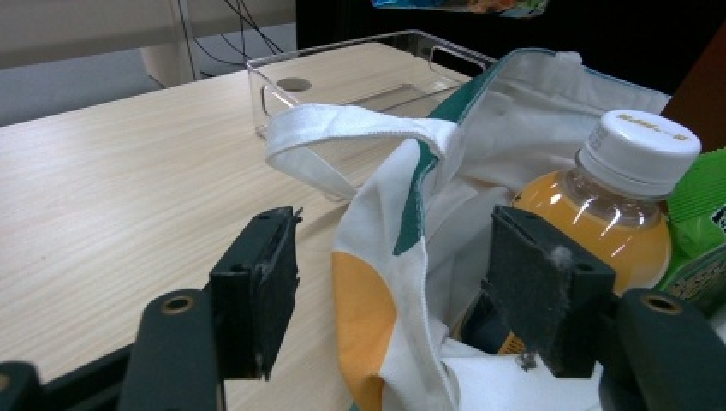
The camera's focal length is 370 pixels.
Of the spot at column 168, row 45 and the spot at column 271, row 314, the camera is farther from the spot at column 168, row 45.
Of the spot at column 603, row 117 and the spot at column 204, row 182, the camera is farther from the spot at column 204, row 182.
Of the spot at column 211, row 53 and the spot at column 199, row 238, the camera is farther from the spot at column 211, row 53.
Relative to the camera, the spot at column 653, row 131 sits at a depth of 12.1 cm.
